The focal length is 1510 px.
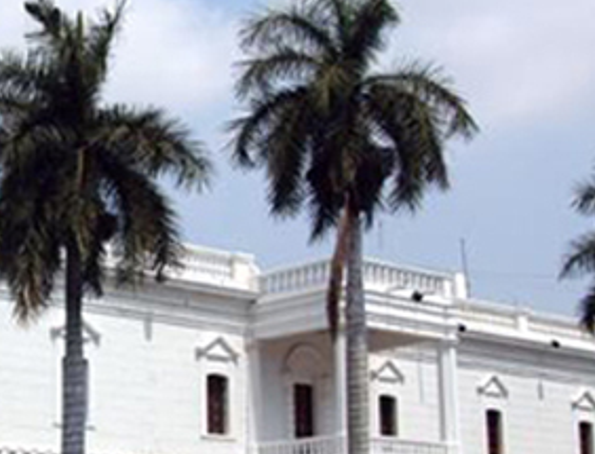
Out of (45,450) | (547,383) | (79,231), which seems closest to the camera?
(79,231)

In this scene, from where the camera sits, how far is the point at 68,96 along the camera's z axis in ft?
102

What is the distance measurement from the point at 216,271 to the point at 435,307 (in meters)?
6.97

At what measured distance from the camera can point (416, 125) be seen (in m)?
34.1

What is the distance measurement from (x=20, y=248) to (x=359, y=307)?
27.2 ft

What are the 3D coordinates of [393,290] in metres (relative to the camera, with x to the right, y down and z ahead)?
(2.96, 1.95, 46.70)

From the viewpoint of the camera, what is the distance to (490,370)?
53400mm

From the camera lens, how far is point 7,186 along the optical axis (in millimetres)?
30487

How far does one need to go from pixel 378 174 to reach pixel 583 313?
13.7 meters

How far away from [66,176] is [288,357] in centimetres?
1854

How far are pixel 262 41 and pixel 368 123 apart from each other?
3.10 m

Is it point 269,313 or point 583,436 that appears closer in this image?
point 269,313

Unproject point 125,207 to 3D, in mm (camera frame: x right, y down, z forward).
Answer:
(-3571, -396, 31316)

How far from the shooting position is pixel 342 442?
143 ft

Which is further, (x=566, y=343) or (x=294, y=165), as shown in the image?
(x=566, y=343)

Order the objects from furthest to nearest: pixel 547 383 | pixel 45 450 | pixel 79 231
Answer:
pixel 547 383 > pixel 45 450 > pixel 79 231

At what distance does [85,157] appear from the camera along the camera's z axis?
30.5 metres

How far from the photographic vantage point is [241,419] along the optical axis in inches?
1809

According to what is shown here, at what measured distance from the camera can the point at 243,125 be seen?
116 ft

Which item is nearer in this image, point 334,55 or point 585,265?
point 334,55

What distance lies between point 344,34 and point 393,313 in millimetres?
13117

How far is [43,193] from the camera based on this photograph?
30.3 m

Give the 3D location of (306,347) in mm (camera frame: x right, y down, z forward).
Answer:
(301, 3792, 47579)
